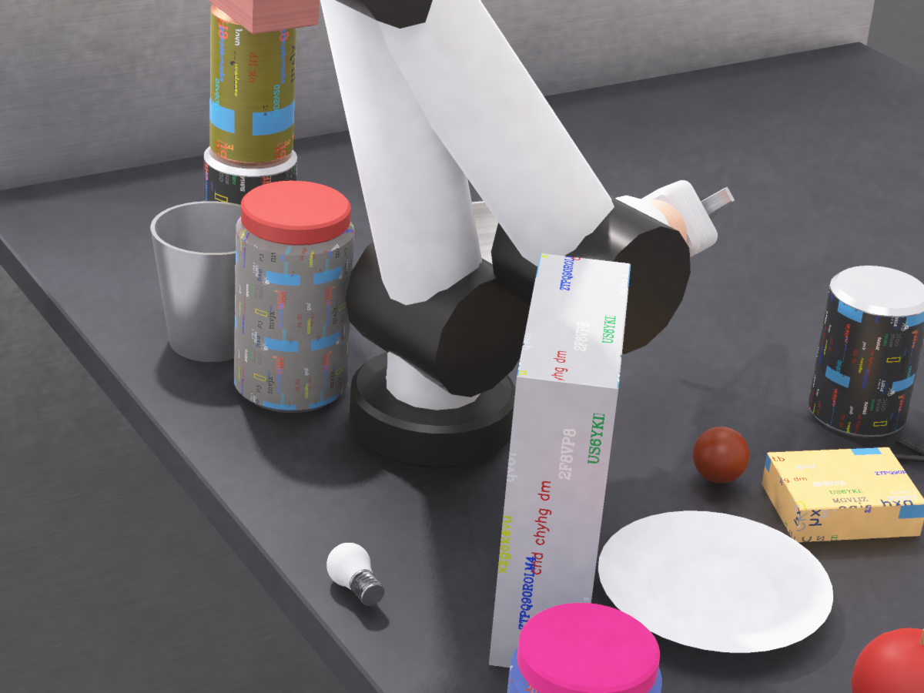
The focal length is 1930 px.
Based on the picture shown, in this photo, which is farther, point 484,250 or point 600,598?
point 484,250

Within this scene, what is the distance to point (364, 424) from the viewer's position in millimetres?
1366

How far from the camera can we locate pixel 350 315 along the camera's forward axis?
137.0cm

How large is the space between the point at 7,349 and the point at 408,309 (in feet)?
1.956

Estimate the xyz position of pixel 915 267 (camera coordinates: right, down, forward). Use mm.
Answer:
(397, -69, 1689)

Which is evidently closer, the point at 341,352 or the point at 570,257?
the point at 570,257

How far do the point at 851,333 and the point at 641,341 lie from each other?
19.3 centimetres

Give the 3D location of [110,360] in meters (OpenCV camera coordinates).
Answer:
(-0.265, 0.011, 1.456)

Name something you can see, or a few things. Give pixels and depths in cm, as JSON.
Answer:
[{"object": "plate", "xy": [715, 581], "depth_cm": 125.8}, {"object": "cup", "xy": [198, 277], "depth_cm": 141.7}]

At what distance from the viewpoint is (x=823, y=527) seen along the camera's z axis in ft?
4.288

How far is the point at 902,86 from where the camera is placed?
2065 millimetres

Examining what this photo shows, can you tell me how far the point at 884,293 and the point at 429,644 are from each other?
0.448 m

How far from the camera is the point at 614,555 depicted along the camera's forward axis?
1.260 m

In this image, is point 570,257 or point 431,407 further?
point 431,407

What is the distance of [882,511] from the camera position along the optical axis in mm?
1310

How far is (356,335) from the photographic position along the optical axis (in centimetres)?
151.6

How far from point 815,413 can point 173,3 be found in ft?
2.218

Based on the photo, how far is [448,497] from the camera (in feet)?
4.358
